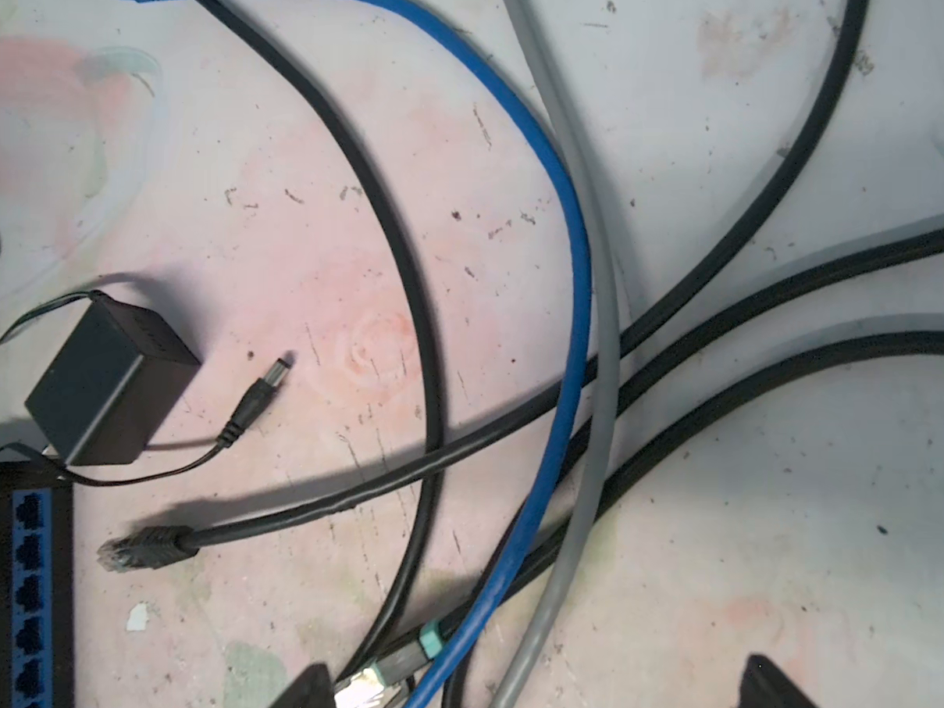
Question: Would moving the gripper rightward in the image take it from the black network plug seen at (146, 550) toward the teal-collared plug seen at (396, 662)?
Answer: yes

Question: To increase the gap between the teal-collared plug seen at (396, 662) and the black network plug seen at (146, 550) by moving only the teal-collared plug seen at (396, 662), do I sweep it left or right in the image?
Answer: right

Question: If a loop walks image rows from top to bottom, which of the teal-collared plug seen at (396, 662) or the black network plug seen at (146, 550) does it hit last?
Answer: the teal-collared plug

